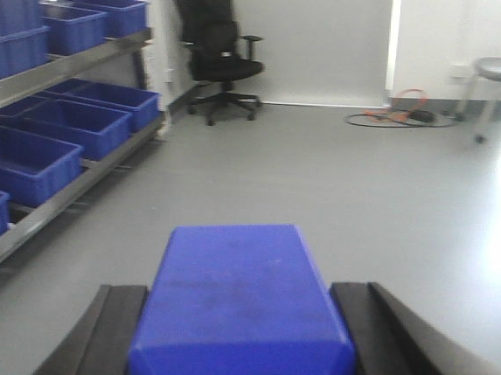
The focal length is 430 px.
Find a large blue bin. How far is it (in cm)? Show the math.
Pixel: (242, 336)
Edges: (140, 322), (343, 322)
Size in pixels = 343 - 140 = 203 px
Physical size: about 4.0 cm
Depth = focal length * physical size / size in pixels = 430 * 4.0 / 203 = 8.5 cm
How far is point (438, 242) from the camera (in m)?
1.831
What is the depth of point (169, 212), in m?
2.187
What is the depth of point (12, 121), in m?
2.243
